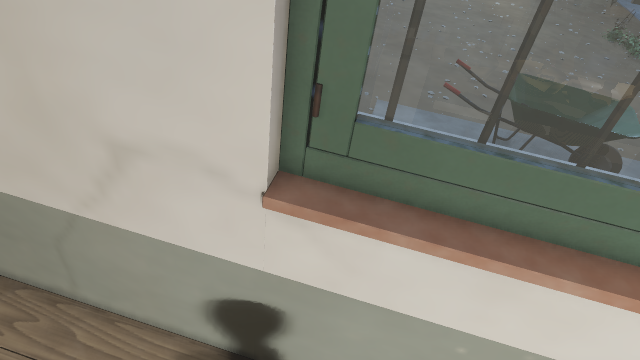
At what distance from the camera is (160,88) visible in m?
0.541

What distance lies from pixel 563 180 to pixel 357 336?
472mm

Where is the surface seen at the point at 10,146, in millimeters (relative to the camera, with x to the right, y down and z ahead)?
(-548, -59, 706)

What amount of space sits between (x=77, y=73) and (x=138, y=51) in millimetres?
120

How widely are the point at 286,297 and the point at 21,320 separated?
2.282 feet

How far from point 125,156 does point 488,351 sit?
0.701 metres

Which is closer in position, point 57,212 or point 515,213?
point 515,213

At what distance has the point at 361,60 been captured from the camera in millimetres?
493

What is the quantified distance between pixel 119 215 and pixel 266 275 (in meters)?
0.298

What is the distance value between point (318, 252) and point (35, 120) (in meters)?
0.508

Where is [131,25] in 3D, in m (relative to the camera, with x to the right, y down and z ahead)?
(-0.233, -0.191, 0.494)

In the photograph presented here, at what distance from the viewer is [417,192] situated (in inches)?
23.47

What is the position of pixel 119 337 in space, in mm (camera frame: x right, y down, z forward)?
(-483, 379, 960)

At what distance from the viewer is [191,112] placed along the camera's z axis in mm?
552

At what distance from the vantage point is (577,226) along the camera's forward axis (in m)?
0.559

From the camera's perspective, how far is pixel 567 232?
570mm

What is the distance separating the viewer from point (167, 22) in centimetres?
47.8

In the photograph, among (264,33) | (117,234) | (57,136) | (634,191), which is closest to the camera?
(264,33)

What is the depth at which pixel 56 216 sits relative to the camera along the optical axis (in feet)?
2.641

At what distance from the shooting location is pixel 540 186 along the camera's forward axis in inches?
21.00

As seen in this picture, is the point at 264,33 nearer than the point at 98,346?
Yes

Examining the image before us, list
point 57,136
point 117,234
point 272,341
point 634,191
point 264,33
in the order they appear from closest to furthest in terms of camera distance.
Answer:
point 264,33, point 634,191, point 57,136, point 117,234, point 272,341

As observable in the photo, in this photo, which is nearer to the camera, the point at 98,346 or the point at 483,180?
the point at 483,180
